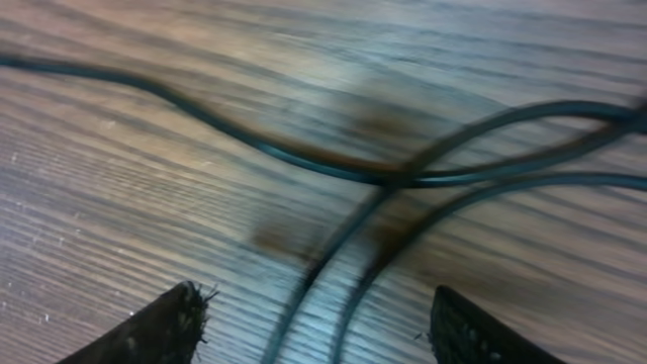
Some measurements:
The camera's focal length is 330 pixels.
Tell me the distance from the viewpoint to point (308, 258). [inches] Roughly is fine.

The depth is 5 in.

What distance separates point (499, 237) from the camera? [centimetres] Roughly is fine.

I'd estimate 10 cm.

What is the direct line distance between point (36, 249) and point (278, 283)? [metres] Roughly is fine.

Somewhere around 0.11 m.

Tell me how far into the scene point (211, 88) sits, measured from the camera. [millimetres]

Its depth is about 114 mm.

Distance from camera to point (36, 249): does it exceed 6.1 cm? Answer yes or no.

yes

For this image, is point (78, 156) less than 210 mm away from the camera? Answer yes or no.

yes

